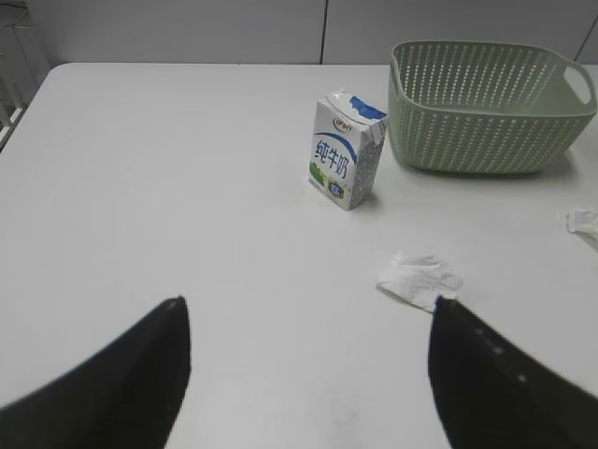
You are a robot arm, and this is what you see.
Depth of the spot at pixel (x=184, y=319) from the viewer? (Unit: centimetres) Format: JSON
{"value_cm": 11.3}
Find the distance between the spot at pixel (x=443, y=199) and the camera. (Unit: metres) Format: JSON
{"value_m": 0.516}
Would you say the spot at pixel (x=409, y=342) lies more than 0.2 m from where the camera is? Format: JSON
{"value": true}
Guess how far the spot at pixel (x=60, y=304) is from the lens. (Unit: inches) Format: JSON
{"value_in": 16.1}
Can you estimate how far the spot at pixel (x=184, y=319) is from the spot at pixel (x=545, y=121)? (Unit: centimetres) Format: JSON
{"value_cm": 46.5}
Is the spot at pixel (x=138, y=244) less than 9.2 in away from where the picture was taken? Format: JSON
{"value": false}
